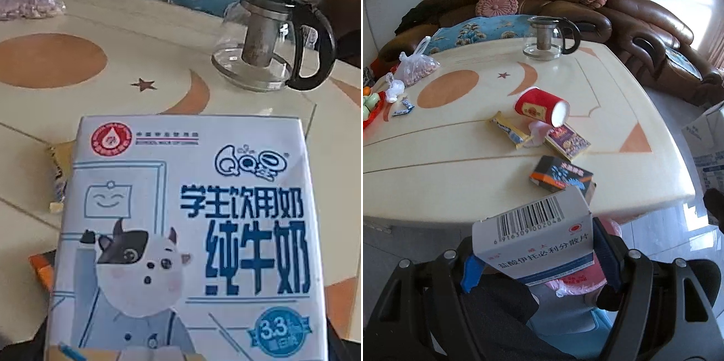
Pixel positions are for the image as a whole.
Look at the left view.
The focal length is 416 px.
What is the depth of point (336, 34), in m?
1.118
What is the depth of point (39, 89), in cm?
54.6
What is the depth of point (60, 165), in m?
0.406
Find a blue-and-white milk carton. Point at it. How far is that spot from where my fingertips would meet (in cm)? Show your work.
Where the fingertips would meet: pixel (189, 315), depth ~ 12.9 cm
Blue-and-white milk carton: pixel (190, 272), depth ~ 9.2 cm
Forward = object depth - fingertip depth = 9.2 - 12.9 = -3.7 cm
Right of the fingertips ~ 0.0 cm
Down from the fingertips ~ -2.0 cm
Total distance = sqrt(forward**2 + right**2 + down**2) = sqrt((-3.7)**2 + 0.0**2 + (-2.0)**2) = 4.2 cm
